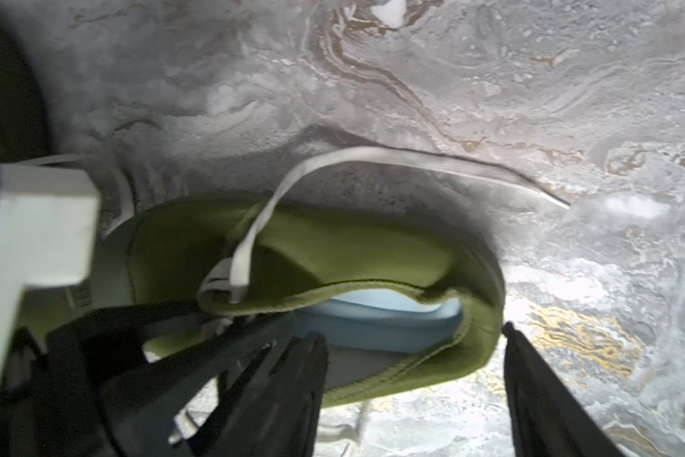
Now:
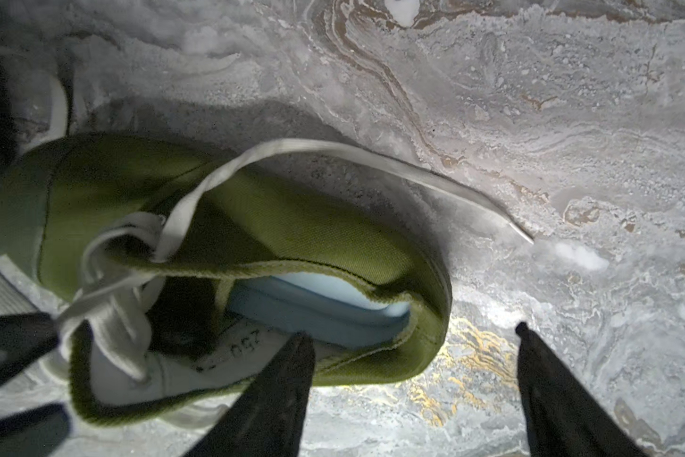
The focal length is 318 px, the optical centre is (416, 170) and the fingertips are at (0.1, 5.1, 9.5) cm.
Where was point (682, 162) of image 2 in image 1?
out of view
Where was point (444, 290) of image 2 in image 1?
[491, 277]
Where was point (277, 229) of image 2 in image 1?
[319, 257]
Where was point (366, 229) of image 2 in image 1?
[401, 236]
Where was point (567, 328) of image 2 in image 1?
[639, 286]
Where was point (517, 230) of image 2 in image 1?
[551, 199]
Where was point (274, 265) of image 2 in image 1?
[324, 291]
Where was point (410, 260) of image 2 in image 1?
[449, 256]
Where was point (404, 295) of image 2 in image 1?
[450, 292]
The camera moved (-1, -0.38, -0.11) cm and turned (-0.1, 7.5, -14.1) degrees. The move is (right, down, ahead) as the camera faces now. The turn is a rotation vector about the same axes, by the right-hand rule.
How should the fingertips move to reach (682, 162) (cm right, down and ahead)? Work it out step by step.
In image 1: out of view, so can't triangulate
Depth by eye ≈ 19.3 cm
Right of the camera ≈ 16.3 cm
Down from the camera ≈ -0.5 cm
Offset = (right, down, depth) - fingertips = (16.3, -0.5, 19.3) - (0.1, 5.1, 9.5) = (16.2, -5.6, 9.8) cm
Would the fingertips close on that exact spot? no
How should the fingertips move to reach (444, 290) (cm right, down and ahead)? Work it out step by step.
In image 1: (491, 277)
Lens distortion: small, but non-square pixels can throw off triangulation
Depth by eye ≈ 17.4 cm
Right of the camera ≈ 1.5 cm
Down from the camera ≈ 6.1 cm
Offset = (right, down, depth) - fingertips = (1.5, 6.1, 17.4) - (0.1, 5.1, 9.5) = (1.4, 1.0, 7.9) cm
Would the fingertips close on that exact spot? no
